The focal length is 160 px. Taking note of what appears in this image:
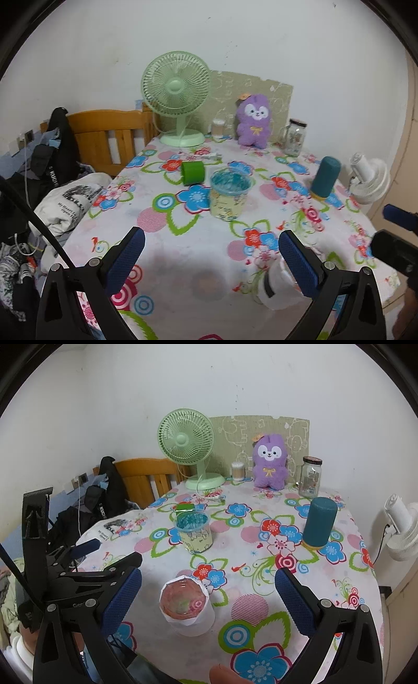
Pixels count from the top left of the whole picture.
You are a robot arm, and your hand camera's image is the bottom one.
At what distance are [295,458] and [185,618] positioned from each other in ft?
2.18

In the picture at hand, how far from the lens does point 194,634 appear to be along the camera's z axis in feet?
0.61

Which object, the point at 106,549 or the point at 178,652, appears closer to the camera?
the point at 178,652

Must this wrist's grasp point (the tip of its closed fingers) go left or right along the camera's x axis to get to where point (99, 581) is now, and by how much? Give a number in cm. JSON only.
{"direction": "left", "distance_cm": 10.2}

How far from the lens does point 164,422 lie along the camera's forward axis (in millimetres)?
480

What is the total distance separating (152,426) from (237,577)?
33.22 inches

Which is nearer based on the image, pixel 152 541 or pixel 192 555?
pixel 192 555

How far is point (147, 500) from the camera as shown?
39.87 inches

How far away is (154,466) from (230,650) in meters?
0.89

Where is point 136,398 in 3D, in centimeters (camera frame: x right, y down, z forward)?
(-40.3, -70.1, 64.1)

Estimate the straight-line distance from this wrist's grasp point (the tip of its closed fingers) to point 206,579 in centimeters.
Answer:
16.7

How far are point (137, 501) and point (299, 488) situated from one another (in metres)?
1.00

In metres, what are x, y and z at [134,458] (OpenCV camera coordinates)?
(-0.474, -0.411, 0.891)

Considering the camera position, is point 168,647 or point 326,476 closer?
point 168,647

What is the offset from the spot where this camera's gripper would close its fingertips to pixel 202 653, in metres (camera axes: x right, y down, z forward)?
(-0.009, 0.144, 0.038)

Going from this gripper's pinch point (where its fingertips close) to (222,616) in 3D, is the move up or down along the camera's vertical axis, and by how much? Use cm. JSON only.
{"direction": "down", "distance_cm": 10.7}

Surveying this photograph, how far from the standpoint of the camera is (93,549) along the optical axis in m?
0.20

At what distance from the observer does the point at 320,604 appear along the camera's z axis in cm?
6.2

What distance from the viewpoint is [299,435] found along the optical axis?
0.49 metres

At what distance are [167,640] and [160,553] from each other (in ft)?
0.67

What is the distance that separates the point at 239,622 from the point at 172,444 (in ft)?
1.80

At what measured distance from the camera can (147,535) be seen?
420 mm

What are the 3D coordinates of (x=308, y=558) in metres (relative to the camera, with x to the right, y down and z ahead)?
(0.208, 0.074, 0.280)

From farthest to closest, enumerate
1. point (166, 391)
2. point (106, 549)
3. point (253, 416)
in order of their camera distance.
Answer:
point (166, 391) > point (253, 416) > point (106, 549)

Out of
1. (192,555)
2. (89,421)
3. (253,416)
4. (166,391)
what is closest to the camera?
(192,555)

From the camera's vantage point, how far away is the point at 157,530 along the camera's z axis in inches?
16.90

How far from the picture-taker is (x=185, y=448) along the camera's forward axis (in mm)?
508
